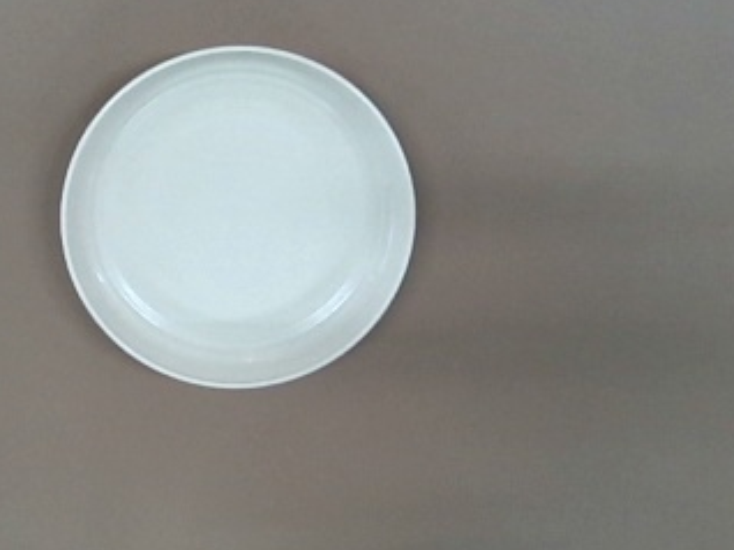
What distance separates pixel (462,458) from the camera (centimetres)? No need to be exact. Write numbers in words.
sixty centimetres
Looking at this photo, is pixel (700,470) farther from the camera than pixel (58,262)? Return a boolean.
true
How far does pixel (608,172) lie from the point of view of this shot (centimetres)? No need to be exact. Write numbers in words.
fifty-five centimetres
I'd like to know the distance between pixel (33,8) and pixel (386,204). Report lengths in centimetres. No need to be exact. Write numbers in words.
twenty-two centimetres
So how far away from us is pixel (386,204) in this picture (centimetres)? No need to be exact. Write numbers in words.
fifty-two centimetres
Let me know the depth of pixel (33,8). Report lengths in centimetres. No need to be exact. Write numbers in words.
forty-six centimetres
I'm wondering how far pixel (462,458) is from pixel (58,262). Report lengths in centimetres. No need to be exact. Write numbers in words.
twenty-nine centimetres
